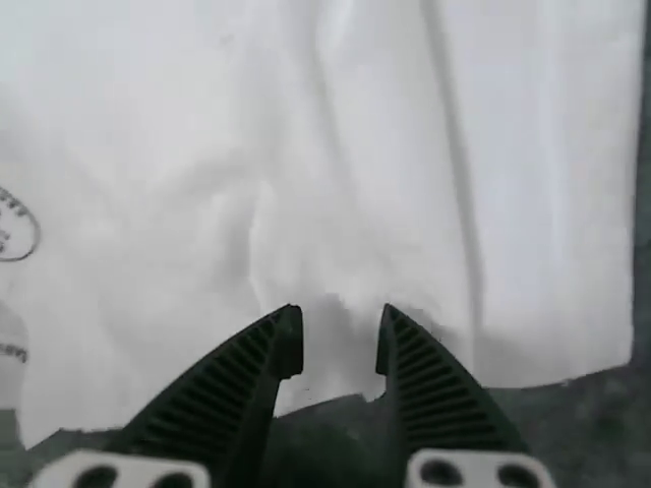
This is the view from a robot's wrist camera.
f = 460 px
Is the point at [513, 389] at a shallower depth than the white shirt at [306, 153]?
nope
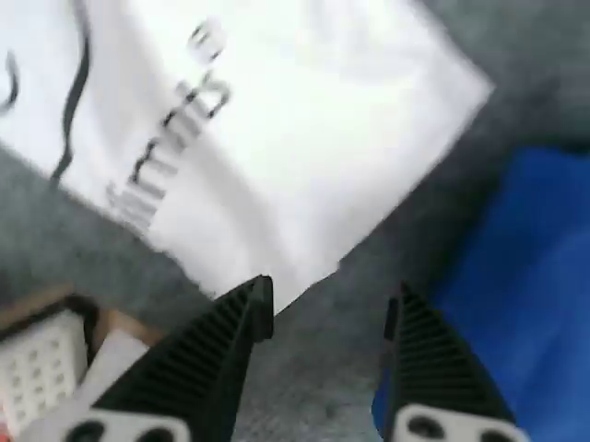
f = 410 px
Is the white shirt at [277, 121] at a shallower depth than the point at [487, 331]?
nope
